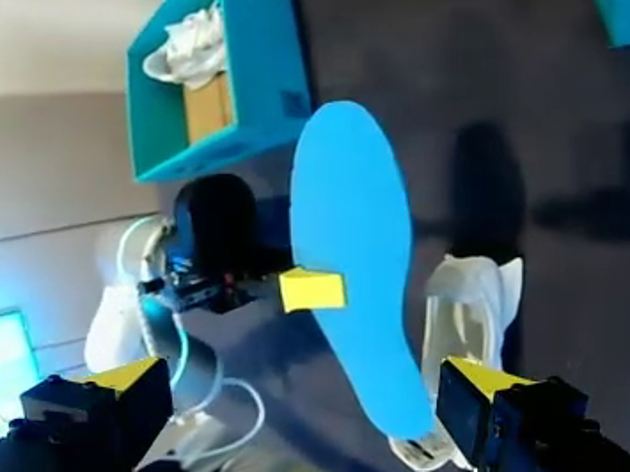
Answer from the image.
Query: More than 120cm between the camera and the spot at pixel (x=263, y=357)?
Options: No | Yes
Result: No
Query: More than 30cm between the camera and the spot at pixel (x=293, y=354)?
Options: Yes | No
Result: Yes
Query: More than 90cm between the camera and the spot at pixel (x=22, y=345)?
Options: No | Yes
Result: Yes
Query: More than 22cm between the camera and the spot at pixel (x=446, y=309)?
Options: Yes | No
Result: Yes
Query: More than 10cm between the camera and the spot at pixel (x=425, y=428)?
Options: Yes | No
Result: Yes
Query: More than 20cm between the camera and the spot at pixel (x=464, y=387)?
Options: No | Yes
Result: No
